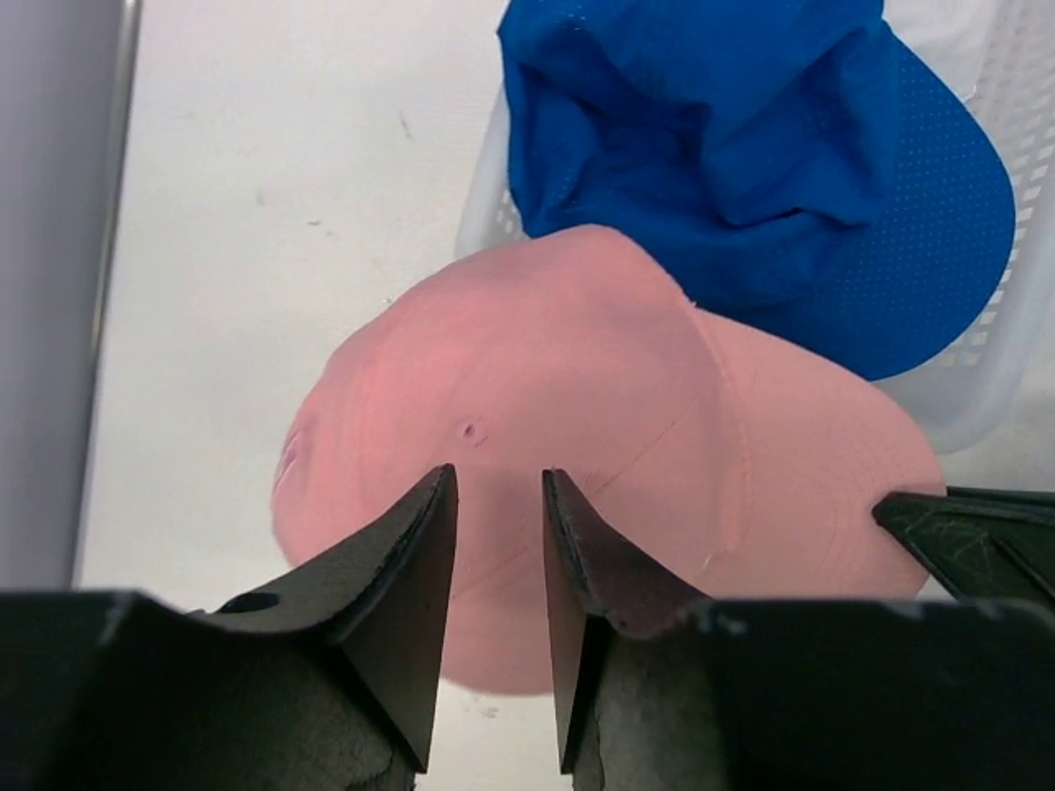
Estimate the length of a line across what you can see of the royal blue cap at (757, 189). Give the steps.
Real span ≈ 22.3 cm
Endpoints: (511, 189), (1011, 189)
Span in pixels = 1011 − 511 = 500 px
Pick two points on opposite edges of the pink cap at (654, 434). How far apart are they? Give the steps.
Real span ≈ 21.2 cm
Endpoints: (278, 533), (863, 380)
Span in pixels = √((863 − 278)² + (533 − 380)²) = 605 px
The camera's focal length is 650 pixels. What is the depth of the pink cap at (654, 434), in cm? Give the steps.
Distance from the camera = focal length × real span ÷ span in pixels = 650 × 21.2 ÷ 605 = 22.8 cm
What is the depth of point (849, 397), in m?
0.234
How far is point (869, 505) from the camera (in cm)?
23.7
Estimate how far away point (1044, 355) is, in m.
0.386
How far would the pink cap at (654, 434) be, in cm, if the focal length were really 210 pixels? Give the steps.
Distance from the camera = focal length × real span ÷ span in pixels = 210 × 21.2 ÷ 605 = 7.4 cm
